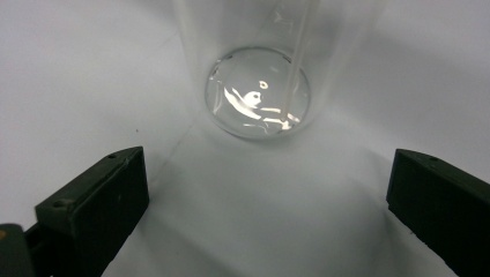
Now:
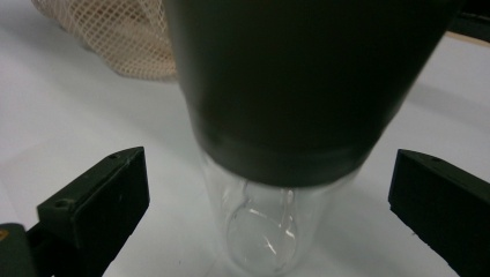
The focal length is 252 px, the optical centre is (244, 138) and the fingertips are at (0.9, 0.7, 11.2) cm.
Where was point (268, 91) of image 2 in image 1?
out of view
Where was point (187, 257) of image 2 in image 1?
[148, 126]
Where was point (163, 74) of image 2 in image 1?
out of view
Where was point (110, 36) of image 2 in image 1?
out of view
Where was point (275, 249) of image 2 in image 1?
[279, 108]
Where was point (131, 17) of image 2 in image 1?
out of view
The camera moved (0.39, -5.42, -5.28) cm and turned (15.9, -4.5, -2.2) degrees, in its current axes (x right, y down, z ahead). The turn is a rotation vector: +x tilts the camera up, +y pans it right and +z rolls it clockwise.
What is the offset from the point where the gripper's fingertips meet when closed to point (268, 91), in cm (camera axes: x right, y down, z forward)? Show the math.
In image 1: out of view, so can't triangulate
Estimated depth ≈ 13.7 cm
Right of the camera = (x - centre x) * depth / focal length = (268 - 244) * 13.7 / 252 = 1.3 cm
Down from the camera = (y - centre y) * depth / focal length = (91 - 138) * 13.7 / 252 = -2.6 cm
Offset = (right, down, depth) - fingertips = (1.3, -2.6, 13.7) - (0.9, 0.7, 11.2) = (0.4, -3.3, 2.5) cm
Is that point where the fingertips would close? no
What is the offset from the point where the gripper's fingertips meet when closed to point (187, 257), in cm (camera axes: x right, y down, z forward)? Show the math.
In image 1: (148, 126)
Lens distortion: small
Without the rotation = (148, 126) rotated by (-15.9, 4.5, 2.2) degrees = (167, 193)
Parallax in y = 193 - 257 = -64 px
Pixels from centre = 193 - 138 = 55 px
Depth = (focal length * move down - pixels from centre * move ahead) / parallax = (252 * (-5.42) - 55 * (-5.28)) / (-64) = (-1365.84 - (-290.4)) / (-64) = -1075.44 / (-64) = 16.8 cm
Right of the camera = (x - centre x) * depth / focal length = (187 - 244) * 16.8 / 252 = -3.8 cm
Down from the camera = (y - centre y) * depth / focal length = (257 - 138) * 16.8 / 252 = 7.9 cm
Offset = (right, down, depth) - fingertips = (-3.8, 7.9, 16.8) - (0.9, 0.7, 11.2) = (-4.7, 7.2, 5.6) cm
Is that point where the fingertips would close? no
